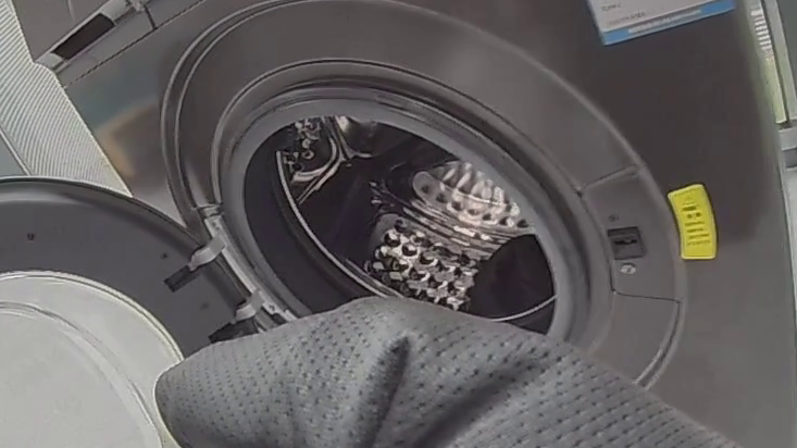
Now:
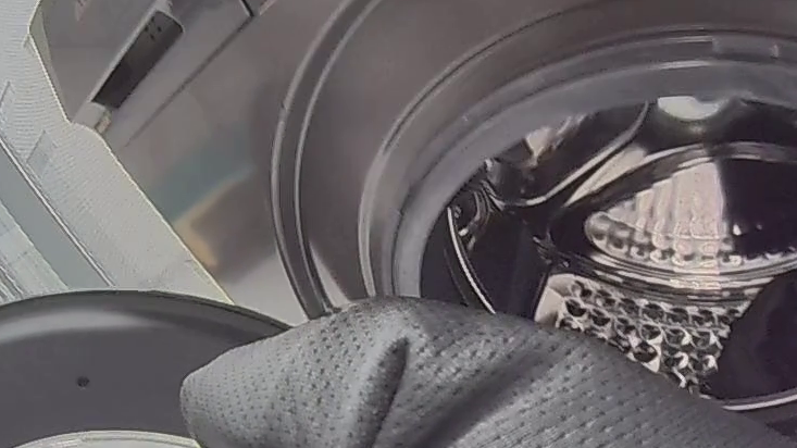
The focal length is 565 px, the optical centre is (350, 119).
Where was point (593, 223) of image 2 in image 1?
[416, 179]
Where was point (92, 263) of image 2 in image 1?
[10, 148]
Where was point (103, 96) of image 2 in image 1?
[60, 50]
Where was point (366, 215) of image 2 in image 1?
[215, 151]
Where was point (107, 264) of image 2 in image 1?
[23, 150]
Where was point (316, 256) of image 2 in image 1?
[188, 169]
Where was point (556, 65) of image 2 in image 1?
[308, 89]
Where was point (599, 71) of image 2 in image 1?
[328, 97]
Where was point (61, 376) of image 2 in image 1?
[16, 232]
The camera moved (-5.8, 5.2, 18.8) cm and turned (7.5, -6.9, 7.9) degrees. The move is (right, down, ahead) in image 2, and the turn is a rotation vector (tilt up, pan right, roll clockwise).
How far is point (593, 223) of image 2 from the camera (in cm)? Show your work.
Same point in image 1: (416, 179)
Lens distortion: too large to triangulate
Depth by eye ≈ 58.3 cm
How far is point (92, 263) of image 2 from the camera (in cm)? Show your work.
Same point in image 1: (10, 148)
Lens distortion: too large to triangulate
Depth by eye ≈ 245.1 cm
